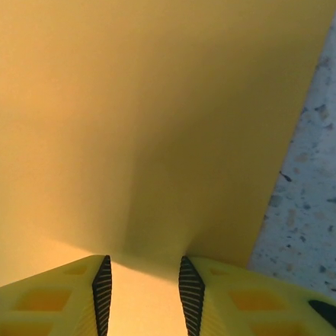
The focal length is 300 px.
> What is the two-direction offset between the gripper axis and the sheet at pixel 149,87? Use cm. Reply in plain English.
0.0cm right and 5.3cm up, then it's aligned.
> Along the gripper's pointing direction, would the sheet at pixel 149,87 lie beyond a 2.5cm advance? Yes or no?
no
